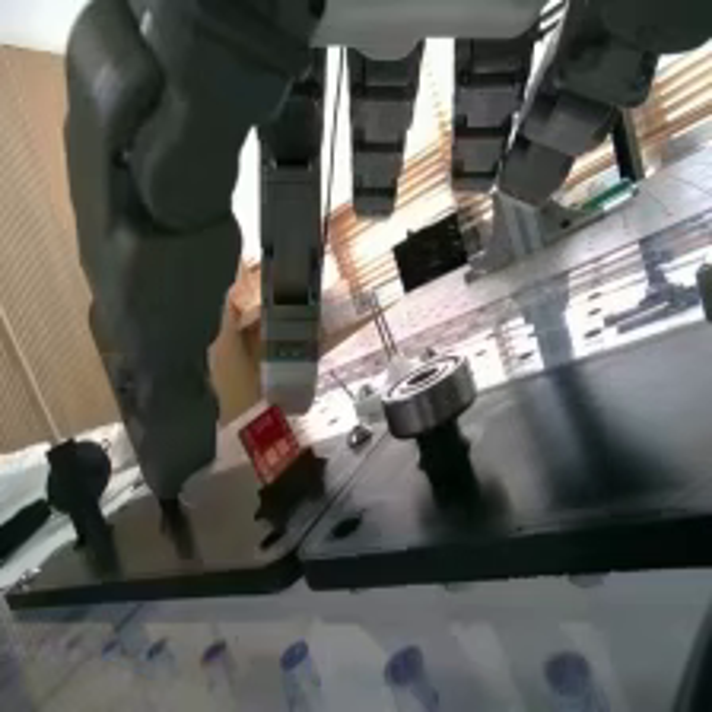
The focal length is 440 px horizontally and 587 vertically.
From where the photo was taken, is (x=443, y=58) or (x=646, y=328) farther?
(x=443, y=58)

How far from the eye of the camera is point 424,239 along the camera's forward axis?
2559 millimetres

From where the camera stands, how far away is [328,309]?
122.83 inches

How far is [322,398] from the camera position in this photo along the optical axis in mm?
302

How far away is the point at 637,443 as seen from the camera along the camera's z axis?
79mm

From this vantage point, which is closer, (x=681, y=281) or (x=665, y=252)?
(x=681, y=281)

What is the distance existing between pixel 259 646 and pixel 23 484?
3.291 ft

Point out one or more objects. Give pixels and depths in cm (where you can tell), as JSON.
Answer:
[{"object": "metal ring bearing", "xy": [427, 395]}, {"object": "small red board", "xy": [268, 443], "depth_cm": 14.5}]

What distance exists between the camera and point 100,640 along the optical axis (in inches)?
5.36

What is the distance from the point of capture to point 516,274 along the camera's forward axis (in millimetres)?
381

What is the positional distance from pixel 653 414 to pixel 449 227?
98.16 inches

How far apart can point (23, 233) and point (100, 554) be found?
111.01 inches

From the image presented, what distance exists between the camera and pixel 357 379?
302 millimetres

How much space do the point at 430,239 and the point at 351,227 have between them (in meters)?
0.708

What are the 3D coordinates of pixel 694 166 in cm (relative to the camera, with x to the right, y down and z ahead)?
(34.1, -14.5, 44.1)

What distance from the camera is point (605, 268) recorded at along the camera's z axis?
23.9cm

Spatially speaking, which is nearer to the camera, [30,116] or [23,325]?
[23,325]

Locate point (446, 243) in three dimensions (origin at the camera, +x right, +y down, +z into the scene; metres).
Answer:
(0.493, -0.484, 2.497)
